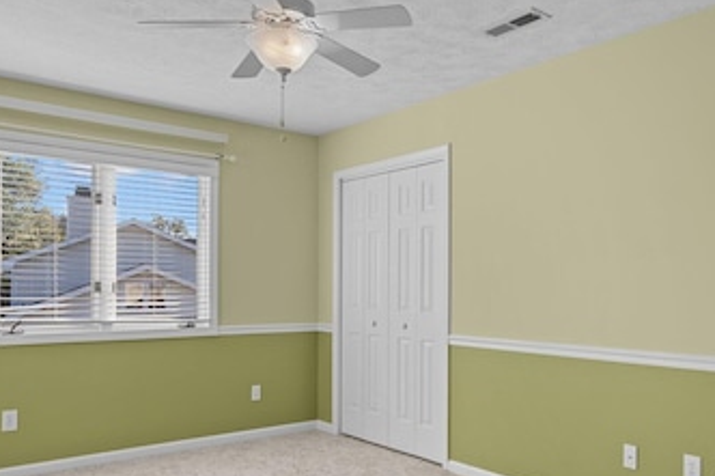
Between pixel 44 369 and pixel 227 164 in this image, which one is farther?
pixel 227 164

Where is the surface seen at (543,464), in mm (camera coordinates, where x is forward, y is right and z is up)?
(3668, 1069, -1296)

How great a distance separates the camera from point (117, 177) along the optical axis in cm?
489

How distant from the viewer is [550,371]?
3.70 metres

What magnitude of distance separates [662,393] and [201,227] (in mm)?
3496

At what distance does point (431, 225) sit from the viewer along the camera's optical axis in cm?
465

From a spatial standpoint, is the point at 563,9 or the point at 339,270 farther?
the point at 339,270

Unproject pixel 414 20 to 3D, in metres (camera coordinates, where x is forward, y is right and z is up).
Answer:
(3.29, 0.29, 1.03)

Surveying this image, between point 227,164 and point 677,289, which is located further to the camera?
point 227,164

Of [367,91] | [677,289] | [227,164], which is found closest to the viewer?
[677,289]

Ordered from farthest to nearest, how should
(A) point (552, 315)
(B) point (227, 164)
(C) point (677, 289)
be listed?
(B) point (227, 164) → (A) point (552, 315) → (C) point (677, 289)

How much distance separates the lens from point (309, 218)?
5730 mm

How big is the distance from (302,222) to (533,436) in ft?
9.01

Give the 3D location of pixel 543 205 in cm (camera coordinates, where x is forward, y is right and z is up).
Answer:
(383, 109, 18)

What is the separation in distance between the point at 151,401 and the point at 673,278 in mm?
3589

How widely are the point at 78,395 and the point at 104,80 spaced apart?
204 cm

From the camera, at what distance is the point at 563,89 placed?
3.74 m

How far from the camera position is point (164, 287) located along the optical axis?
5038 mm

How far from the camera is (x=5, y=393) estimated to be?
435 centimetres

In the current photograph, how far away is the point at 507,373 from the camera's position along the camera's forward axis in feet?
13.0

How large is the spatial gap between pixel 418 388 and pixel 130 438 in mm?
2043

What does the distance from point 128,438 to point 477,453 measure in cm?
243

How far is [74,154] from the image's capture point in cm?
469
